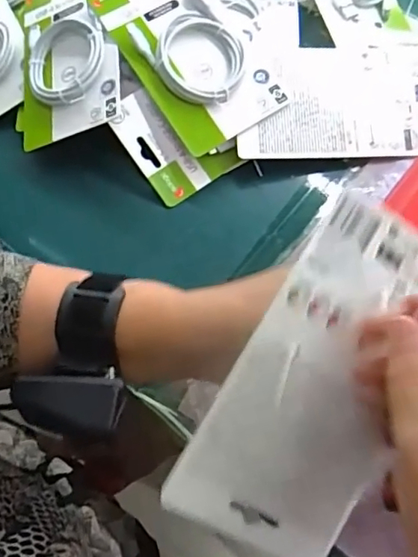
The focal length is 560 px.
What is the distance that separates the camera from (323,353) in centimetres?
28.6

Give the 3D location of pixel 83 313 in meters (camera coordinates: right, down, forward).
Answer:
(-0.071, 0.020, 0.315)

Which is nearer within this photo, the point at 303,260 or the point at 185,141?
the point at 303,260

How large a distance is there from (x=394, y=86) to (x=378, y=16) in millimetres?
101

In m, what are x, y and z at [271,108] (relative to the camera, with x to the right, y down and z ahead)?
(0.053, -0.145, 0.467)

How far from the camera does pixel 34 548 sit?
0.30 metres

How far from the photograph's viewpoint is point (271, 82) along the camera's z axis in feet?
1.54

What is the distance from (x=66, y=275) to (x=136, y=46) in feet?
0.76

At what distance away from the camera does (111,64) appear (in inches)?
18.05

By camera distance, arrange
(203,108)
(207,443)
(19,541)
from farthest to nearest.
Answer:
(203,108) → (19,541) → (207,443)

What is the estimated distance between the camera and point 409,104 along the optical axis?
1.565 ft

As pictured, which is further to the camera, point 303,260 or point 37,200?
point 37,200

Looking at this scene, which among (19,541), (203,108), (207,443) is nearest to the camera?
(207,443)

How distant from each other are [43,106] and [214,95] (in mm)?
155

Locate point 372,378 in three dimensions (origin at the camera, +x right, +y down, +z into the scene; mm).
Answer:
(83, 50, 290)

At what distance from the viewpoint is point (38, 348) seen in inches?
12.93

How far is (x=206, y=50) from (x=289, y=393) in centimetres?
31.2

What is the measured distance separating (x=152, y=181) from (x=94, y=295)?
0.586 feet

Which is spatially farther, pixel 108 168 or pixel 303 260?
pixel 108 168

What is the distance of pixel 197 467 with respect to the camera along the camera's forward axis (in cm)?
27.3

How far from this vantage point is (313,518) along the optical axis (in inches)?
11.81

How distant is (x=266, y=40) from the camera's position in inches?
19.34

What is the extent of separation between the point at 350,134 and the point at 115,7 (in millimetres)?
231
